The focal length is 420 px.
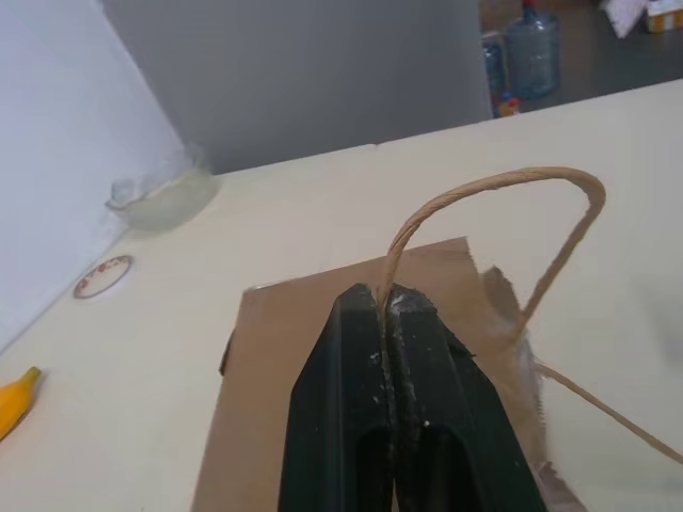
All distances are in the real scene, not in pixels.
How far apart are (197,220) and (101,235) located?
16.6cm

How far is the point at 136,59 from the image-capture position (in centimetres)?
70.9

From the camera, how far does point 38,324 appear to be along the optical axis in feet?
1.811

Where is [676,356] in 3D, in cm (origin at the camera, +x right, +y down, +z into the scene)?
(18.1, 5.2, 22.4)

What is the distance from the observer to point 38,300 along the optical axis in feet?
1.877

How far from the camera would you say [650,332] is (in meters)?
0.239

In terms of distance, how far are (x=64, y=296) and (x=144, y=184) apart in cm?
22.4

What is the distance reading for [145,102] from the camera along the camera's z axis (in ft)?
2.404

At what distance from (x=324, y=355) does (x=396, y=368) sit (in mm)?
12

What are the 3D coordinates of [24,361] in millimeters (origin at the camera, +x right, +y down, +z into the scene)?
(-369, 118, 488)

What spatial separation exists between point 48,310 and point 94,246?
0.382ft

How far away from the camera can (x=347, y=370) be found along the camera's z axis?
0.212 ft

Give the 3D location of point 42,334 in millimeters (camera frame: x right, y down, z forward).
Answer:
(-375, 93, 527)

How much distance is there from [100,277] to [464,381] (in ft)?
2.078

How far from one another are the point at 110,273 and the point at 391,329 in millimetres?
612

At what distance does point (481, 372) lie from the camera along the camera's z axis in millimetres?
68

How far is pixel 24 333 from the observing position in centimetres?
54.9

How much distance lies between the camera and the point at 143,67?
0.717 meters
